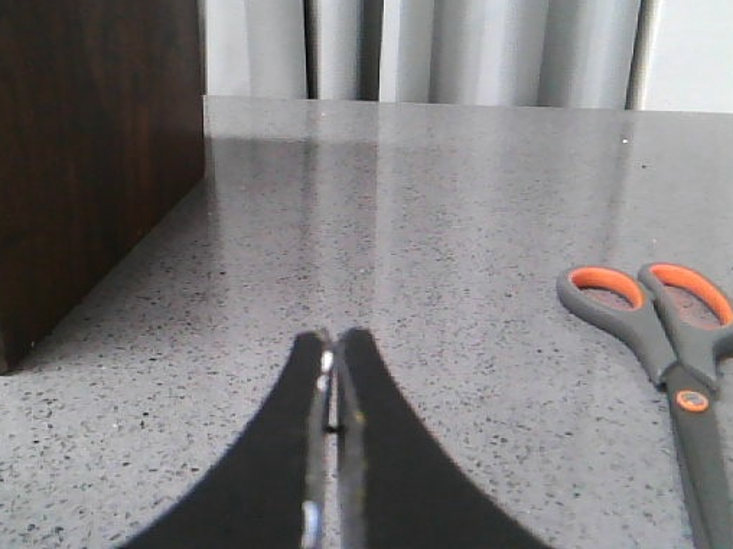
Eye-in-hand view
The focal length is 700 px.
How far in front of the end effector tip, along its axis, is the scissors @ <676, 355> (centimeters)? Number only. 15.4
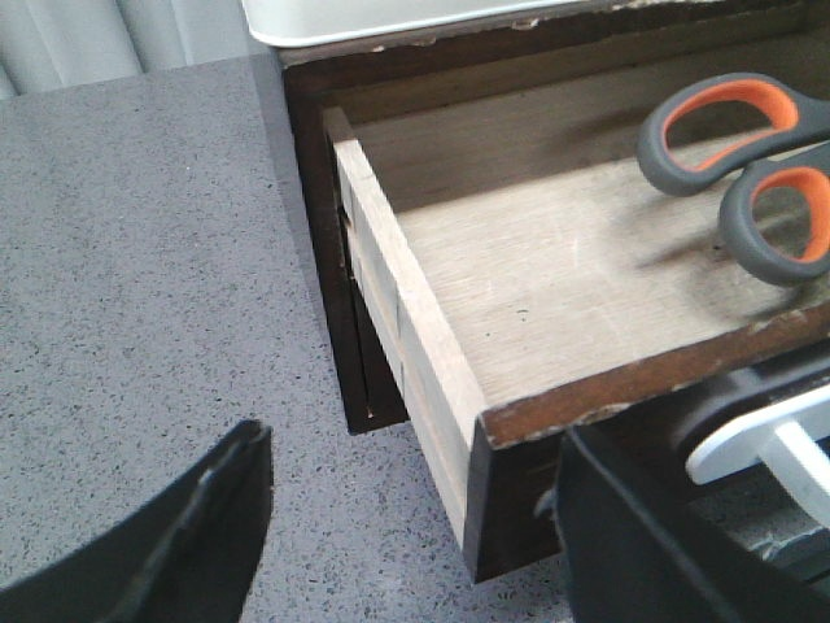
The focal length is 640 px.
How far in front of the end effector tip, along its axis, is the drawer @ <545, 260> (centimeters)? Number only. 15.3
